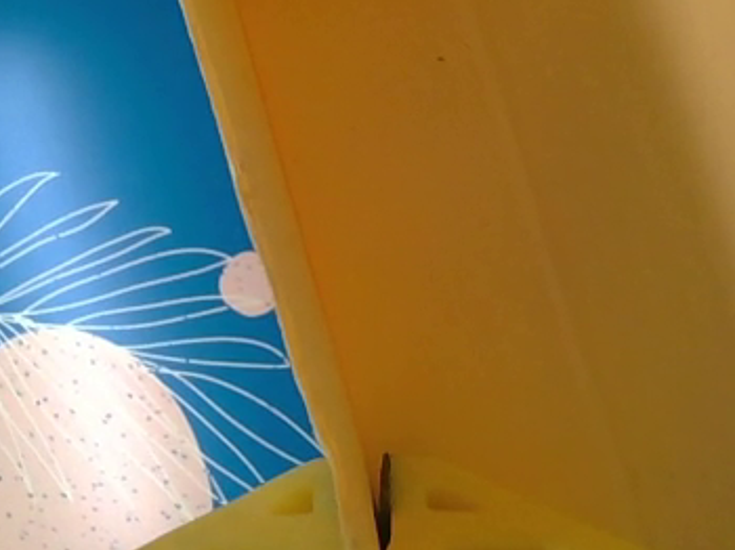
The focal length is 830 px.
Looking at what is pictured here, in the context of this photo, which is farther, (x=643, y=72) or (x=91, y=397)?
(x=91, y=397)

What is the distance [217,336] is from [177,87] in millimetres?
142

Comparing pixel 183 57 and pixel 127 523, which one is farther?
pixel 127 523

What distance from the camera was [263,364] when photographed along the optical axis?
467mm

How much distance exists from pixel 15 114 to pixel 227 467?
23.6 centimetres

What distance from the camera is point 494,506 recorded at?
0.080 meters

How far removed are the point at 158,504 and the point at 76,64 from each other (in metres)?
0.257

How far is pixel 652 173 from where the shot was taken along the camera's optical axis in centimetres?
11.0

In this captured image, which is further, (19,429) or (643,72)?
(19,429)

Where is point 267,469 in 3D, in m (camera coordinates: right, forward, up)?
(-0.056, 0.474, -0.108)

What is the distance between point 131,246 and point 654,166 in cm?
40.0

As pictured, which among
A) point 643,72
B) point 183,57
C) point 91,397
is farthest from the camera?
point 91,397

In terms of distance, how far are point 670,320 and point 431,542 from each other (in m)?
0.054

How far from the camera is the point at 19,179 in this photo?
0.476 meters

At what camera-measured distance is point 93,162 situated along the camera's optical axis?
46.8 centimetres

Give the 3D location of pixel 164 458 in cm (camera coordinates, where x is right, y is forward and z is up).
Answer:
(-11.5, 48.3, -10.4)

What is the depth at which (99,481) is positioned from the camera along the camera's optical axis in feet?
1.611

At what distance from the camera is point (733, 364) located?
0.111 m

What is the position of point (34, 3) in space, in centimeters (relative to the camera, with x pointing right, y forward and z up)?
(-19.2, 46.2, 15.6)

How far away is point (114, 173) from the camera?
18.39 inches

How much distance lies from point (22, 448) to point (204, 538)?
468 mm

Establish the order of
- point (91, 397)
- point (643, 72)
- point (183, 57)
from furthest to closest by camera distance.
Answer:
point (91, 397) → point (183, 57) → point (643, 72)

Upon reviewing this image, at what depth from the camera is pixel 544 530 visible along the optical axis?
0.247ft
